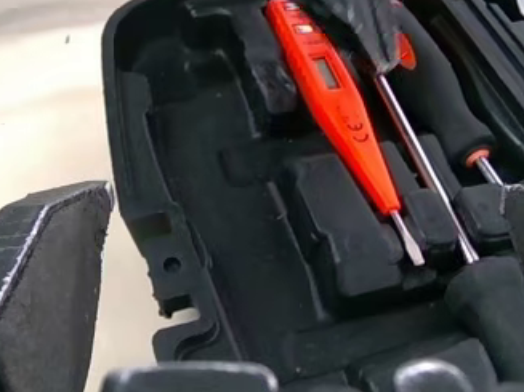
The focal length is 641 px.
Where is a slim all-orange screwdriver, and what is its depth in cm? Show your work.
Location: (340, 114)
Opposite edges: (328, 140), (370, 120)
Span in the image = sqrt((370 - 328)**2 + (140 - 120)**2) = 47 px
True span ~ 1.6 cm
Distance = focal length * true span / span in the image = 641 * 1.6 / 47 = 21.8 cm
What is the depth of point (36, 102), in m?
0.242
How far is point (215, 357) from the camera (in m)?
0.162
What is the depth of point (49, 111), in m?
0.240
